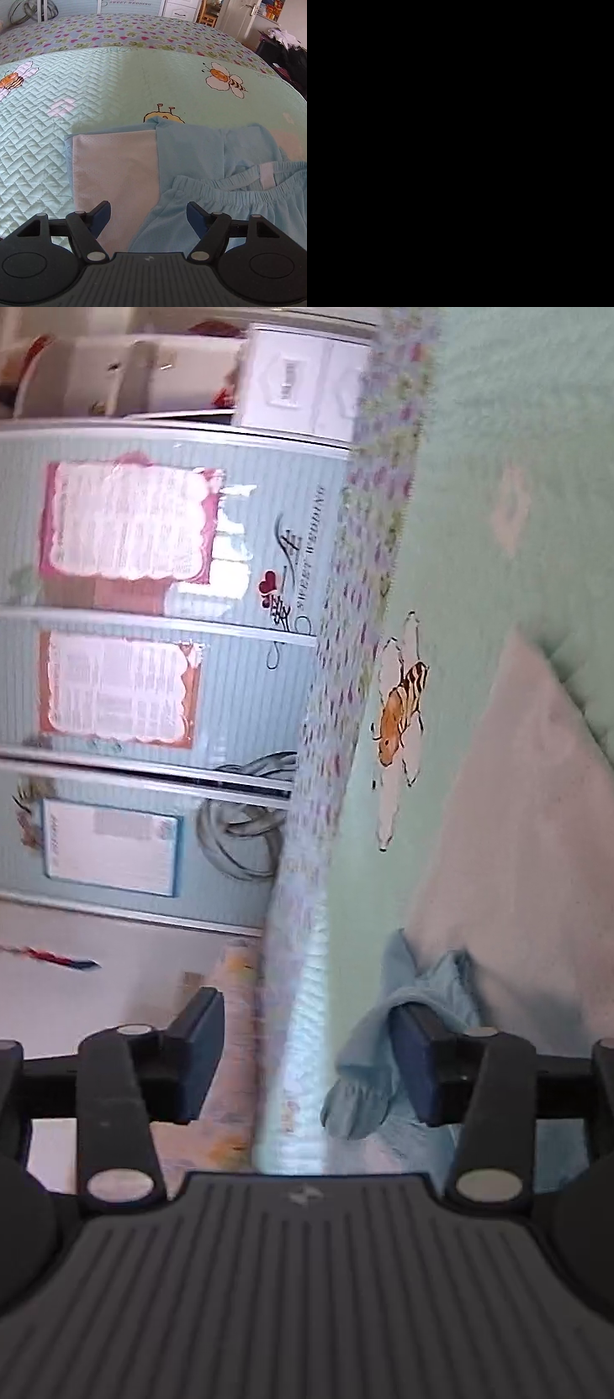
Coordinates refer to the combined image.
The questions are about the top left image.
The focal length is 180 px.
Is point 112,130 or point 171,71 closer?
point 112,130

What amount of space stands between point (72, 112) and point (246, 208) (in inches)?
11.76

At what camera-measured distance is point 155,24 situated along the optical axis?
746 millimetres

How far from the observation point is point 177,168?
22.1 centimetres

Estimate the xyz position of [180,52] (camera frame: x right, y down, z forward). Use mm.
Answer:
(92, -339, 518)

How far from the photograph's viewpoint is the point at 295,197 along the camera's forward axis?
228 millimetres

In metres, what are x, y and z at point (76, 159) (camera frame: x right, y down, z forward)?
(-0.099, 0.007, 0.214)

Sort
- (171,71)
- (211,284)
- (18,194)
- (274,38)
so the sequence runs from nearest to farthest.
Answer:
(211,284)
(18,194)
(171,71)
(274,38)

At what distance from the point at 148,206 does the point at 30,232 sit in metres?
0.138

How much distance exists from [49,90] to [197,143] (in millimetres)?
299

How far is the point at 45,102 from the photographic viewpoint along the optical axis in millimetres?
277

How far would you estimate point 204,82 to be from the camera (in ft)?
1.329

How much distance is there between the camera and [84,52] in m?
0.416

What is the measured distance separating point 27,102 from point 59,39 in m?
0.434

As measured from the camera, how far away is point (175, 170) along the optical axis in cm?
22.0

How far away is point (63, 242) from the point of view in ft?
0.482

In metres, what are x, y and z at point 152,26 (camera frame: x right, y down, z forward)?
(0.002, -0.635, 0.713)

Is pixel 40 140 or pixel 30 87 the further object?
pixel 30 87

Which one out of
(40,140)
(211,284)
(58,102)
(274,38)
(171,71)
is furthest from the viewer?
(274,38)

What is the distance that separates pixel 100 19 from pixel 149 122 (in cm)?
87.3

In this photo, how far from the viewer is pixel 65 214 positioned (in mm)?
176

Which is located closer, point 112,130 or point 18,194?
point 18,194

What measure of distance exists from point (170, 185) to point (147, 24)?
0.868 metres
